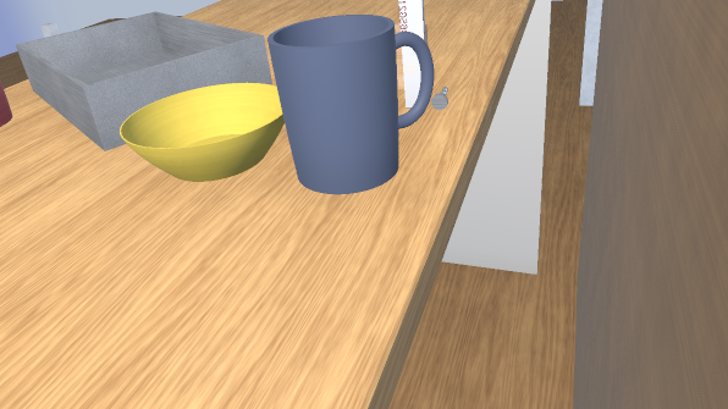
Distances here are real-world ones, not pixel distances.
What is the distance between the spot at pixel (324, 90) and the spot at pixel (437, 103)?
roughly 17 cm
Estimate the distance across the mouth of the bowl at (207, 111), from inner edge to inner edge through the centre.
roughly 13 cm
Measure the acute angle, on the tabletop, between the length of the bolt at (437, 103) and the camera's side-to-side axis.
roughly 73°
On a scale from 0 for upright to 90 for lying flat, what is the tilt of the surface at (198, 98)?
roughly 26°
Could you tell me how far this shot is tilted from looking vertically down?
roughly 59°
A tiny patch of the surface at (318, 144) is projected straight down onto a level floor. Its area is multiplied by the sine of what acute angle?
roughly 3°
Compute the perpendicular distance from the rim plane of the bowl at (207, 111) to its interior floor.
roughly 4 cm
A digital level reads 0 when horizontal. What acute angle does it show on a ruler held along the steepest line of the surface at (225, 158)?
roughly 57°
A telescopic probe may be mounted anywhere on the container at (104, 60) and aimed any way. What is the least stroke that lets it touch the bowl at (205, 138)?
roughly 3 cm
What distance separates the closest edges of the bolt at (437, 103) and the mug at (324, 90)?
roughly 7 cm
